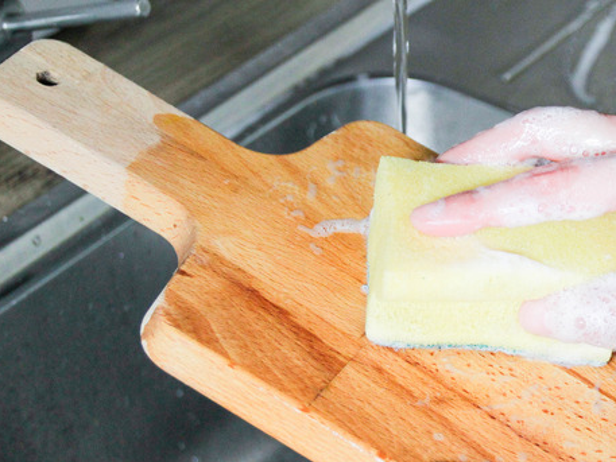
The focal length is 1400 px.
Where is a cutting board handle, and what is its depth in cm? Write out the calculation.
Pixel: (86, 131)
Opposite edges: (3, 63), (194, 222)
Span in the image = √((194 − 3)² + (222 − 63)²) = 249 px
True span ≈ 9.6 cm
Distance = focal length × true span / span in the image = 1400 × 9.6 / 249 = 54.0 cm
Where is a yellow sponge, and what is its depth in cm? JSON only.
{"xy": [477, 267], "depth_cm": 50.1}
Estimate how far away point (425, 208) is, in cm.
50.6
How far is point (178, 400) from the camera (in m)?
0.679
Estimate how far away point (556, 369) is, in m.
0.534
